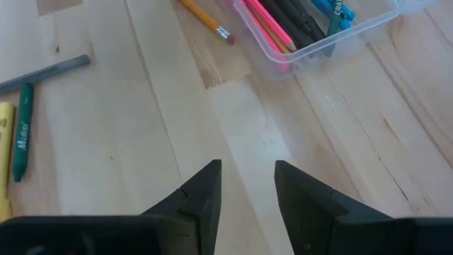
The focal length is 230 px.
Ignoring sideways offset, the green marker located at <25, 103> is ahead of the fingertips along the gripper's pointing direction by 100 mm.
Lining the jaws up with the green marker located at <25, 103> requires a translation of 189 mm left and 6 mm up.
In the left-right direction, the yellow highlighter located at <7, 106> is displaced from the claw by 202 mm left.
